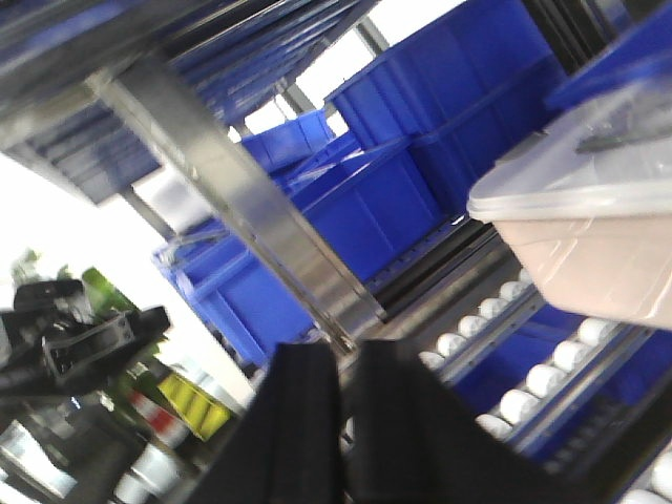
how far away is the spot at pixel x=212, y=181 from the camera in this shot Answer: The spot at pixel x=212, y=181 sits 0.580m from the camera.
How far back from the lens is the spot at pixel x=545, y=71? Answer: The depth of the spot at pixel x=545, y=71 is 0.851m.
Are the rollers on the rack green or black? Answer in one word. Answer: White
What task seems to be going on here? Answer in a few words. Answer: Handling containers on a roller rack
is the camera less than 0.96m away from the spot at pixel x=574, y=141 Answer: Yes.
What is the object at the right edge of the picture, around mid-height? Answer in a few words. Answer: A clear plastic lidded container
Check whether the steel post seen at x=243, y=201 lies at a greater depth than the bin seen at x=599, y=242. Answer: Yes.
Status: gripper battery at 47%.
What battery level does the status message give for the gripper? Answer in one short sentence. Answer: The gripper battery is at 47%.
